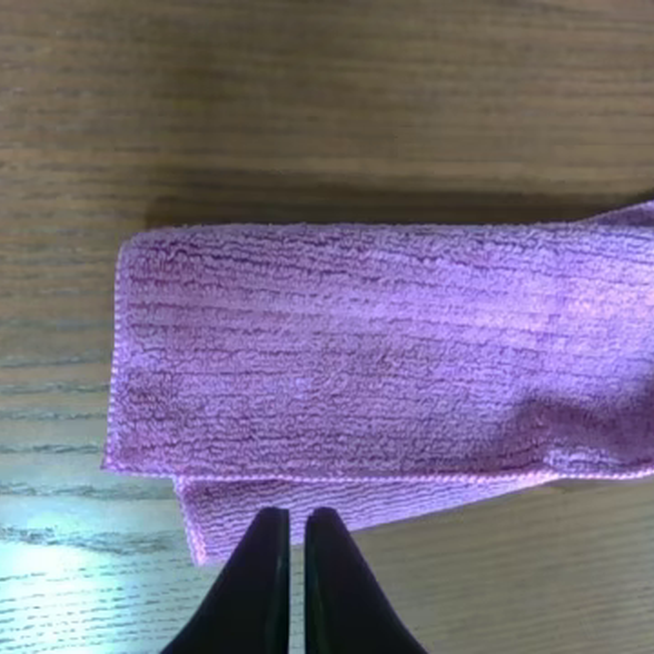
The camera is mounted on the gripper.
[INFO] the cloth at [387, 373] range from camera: 20 cm
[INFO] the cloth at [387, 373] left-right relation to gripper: Right
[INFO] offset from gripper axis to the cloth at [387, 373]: Right: 3 cm; down: 3 cm
